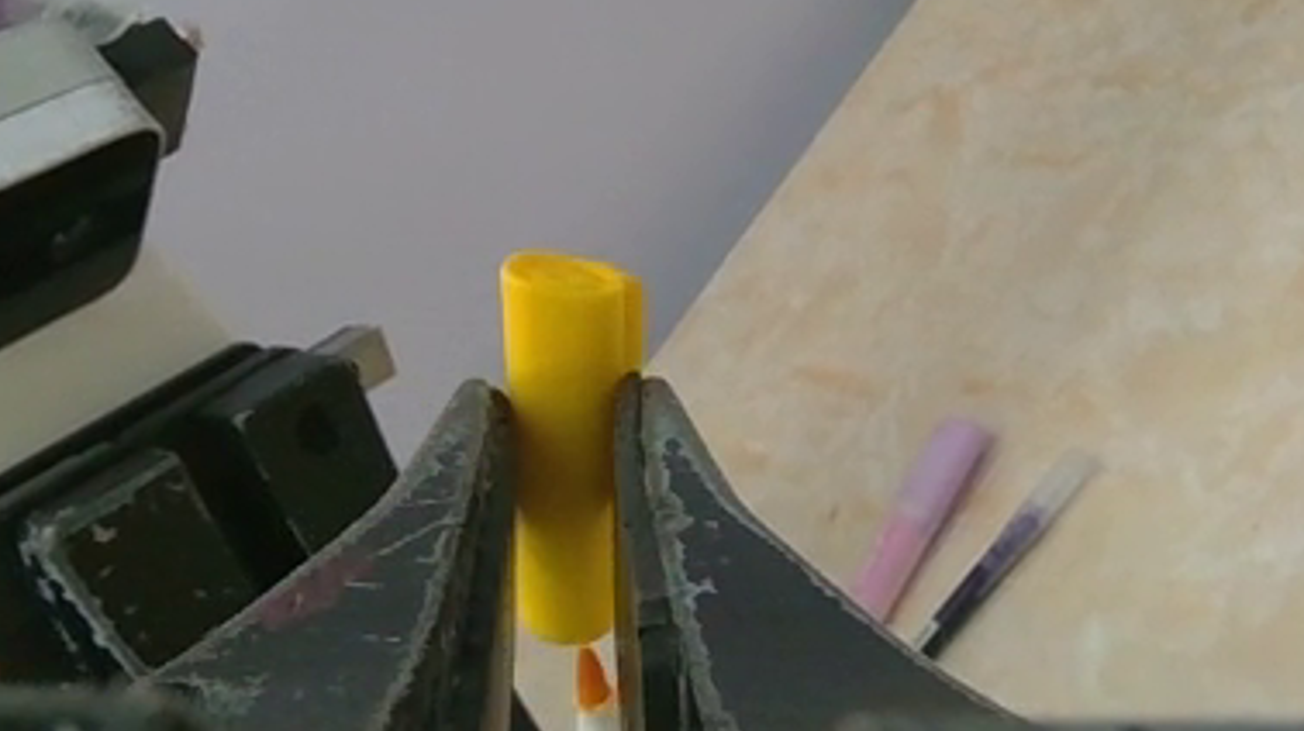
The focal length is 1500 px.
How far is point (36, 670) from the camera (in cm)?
20.0
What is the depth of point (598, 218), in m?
0.87
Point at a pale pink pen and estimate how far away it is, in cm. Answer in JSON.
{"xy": [953, 449], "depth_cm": 59.6}
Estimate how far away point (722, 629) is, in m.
0.09
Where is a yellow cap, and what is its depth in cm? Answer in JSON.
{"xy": [567, 298], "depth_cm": 13.6}
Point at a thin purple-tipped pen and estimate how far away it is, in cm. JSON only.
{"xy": [1074, 467], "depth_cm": 56.2}
